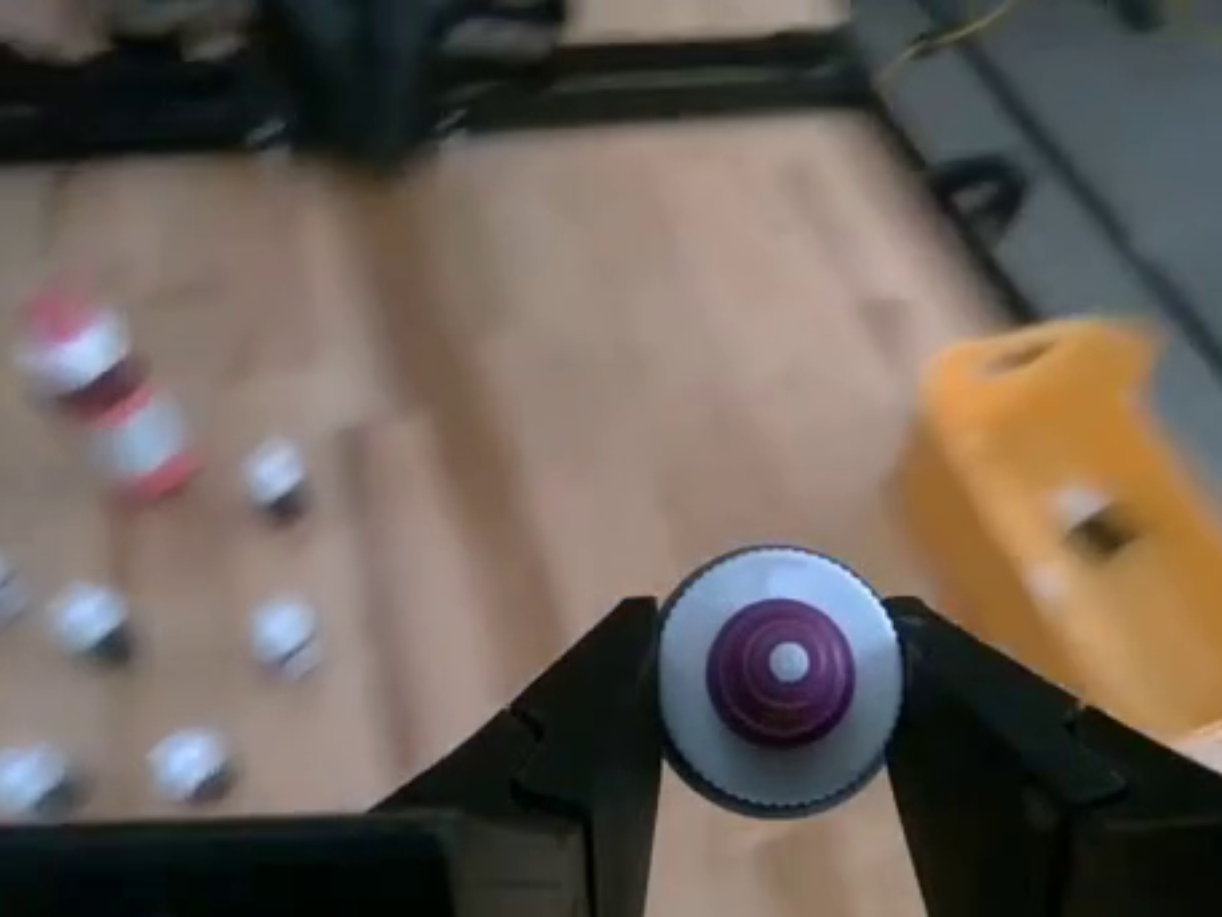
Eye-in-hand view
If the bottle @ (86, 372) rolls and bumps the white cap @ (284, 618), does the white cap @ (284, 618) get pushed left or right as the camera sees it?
right
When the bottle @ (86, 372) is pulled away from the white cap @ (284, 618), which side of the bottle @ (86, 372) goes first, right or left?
left
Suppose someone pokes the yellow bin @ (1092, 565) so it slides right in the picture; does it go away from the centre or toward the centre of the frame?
away from the centre
